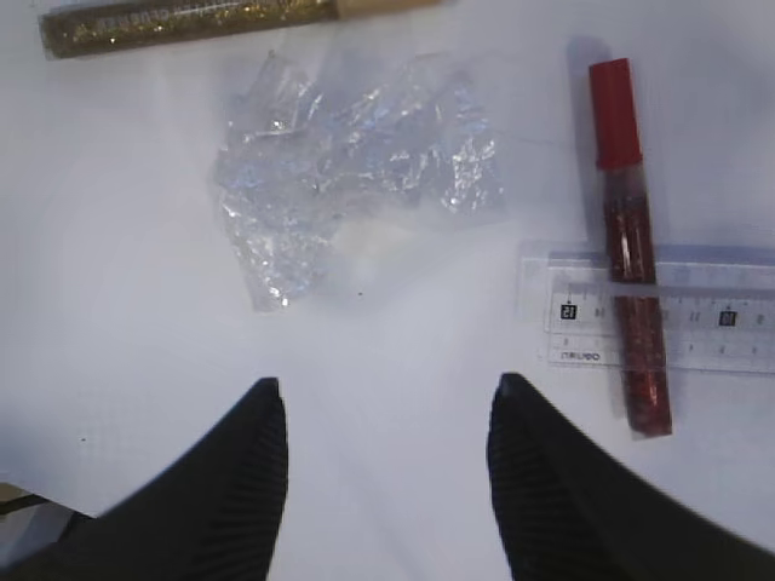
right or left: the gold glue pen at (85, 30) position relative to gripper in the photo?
Left.
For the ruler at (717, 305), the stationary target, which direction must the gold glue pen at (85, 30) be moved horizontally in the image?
Right.
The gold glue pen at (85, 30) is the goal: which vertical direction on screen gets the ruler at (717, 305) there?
Up.
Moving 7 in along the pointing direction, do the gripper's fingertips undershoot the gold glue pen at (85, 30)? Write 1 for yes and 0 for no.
0
